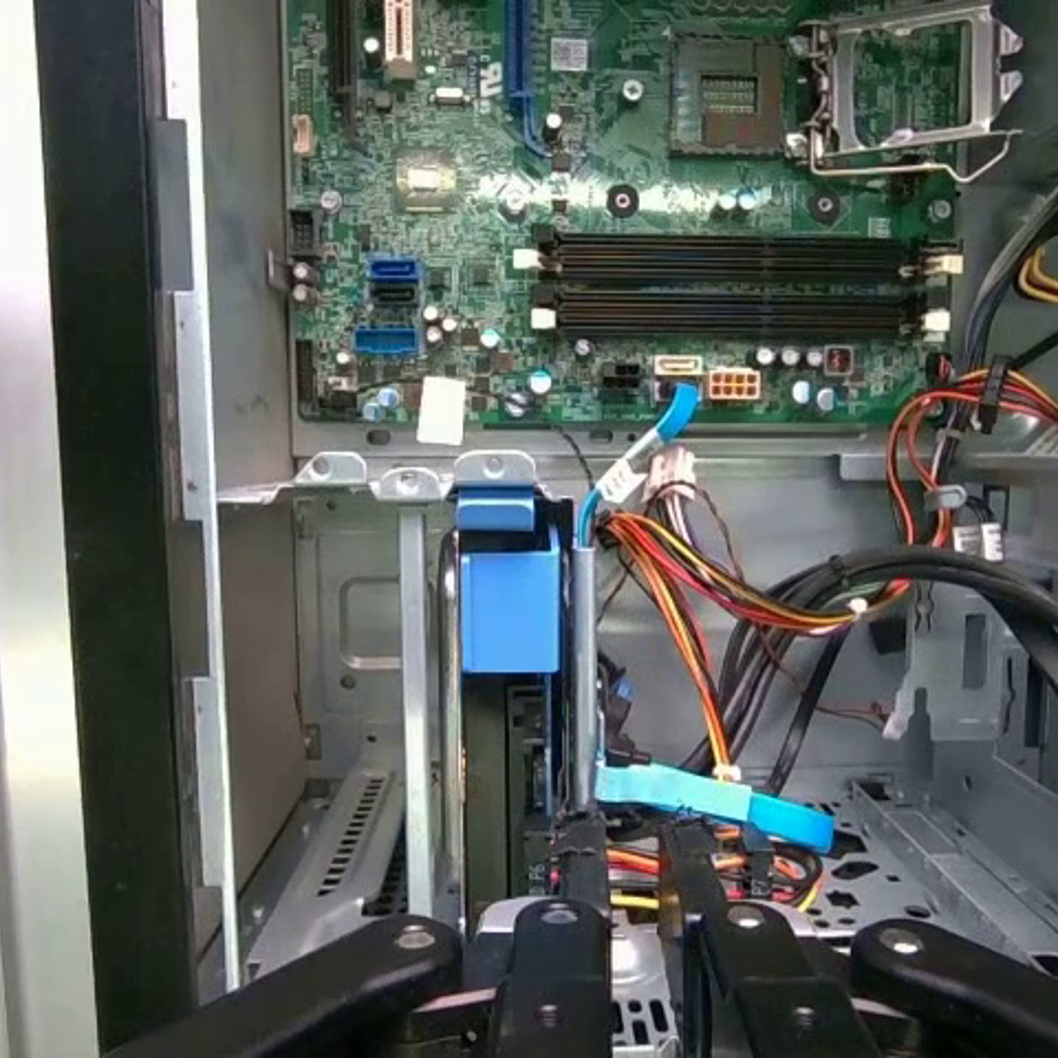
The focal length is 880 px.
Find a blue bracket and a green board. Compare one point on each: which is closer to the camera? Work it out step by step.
Blue bracket: pixel (640, 783), depth ≈ 19.9 cm
Green board: pixel (433, 181), depth ≈ 31.6 cm
Compare the depths: 19.9 < 31.6
Closer: blue bracket
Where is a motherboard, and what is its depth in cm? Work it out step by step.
Pixel: (556, 210)
Edges: (289, 213), (953, 213)
Size in pixels = 953 - 289 = 664 px
True size ≈ 24.4 cm
Depth = focal length * true size / size in pixels = 880 * 24.4 / 664 = 32.3 cm
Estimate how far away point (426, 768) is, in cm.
19.8
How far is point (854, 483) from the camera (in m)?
0.347
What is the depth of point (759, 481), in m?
0.344
